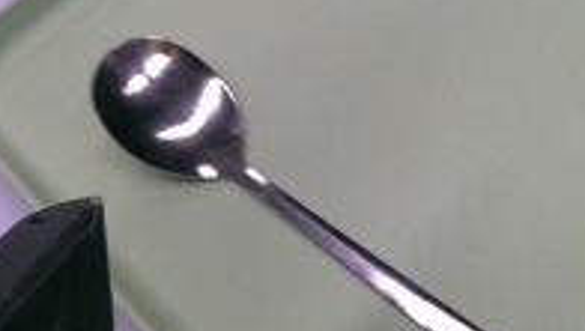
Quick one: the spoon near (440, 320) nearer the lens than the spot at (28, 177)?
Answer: Yes.
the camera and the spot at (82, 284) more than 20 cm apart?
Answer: No.
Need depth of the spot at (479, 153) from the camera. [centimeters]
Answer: Approx. 17.4 cm.
